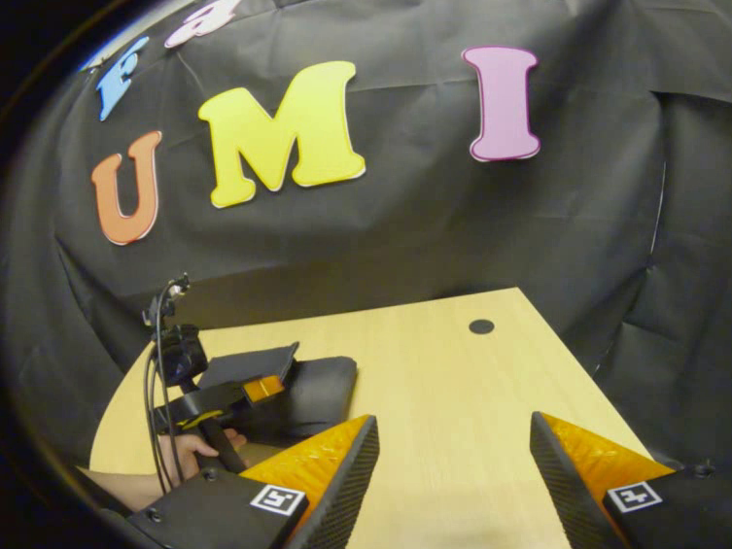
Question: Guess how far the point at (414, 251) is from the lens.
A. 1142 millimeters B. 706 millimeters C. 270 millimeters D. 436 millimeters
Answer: B

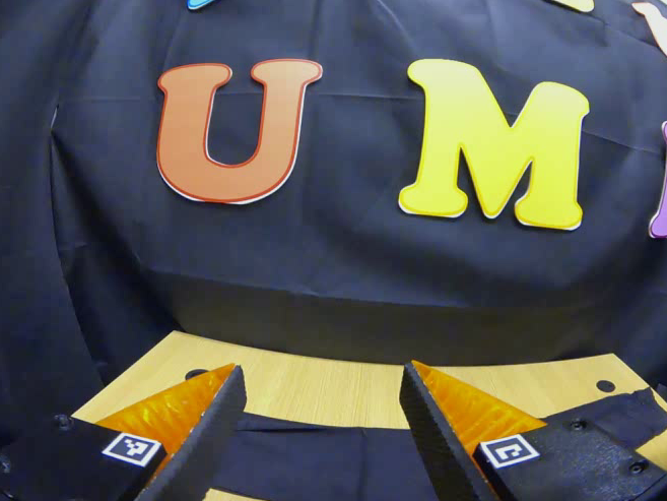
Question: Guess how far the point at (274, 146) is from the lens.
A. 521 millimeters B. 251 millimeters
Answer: A

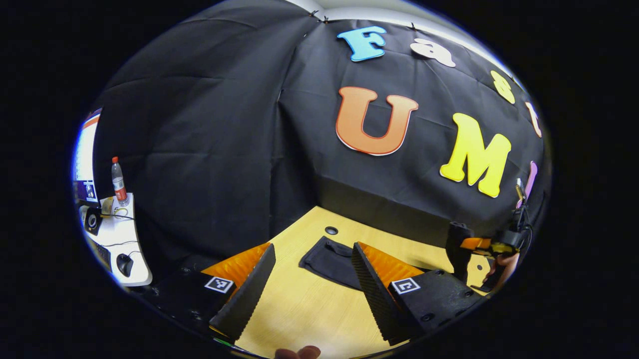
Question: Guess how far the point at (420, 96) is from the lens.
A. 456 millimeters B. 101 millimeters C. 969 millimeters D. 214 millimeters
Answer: A

